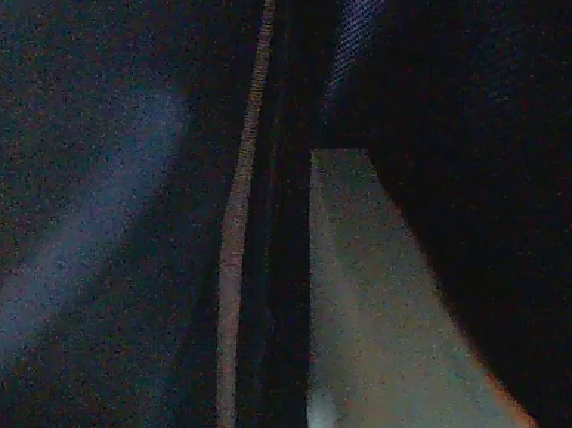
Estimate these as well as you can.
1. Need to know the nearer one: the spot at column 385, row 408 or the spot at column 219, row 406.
the spot at column 385, row 408
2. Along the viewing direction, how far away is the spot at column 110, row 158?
10.1cm
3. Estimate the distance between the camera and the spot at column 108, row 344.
9.9cm
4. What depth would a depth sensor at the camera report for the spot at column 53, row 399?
9.5cm
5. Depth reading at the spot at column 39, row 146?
9.8cm
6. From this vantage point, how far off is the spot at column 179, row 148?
10.5cm
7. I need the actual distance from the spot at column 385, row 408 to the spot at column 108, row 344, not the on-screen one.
5.5cm
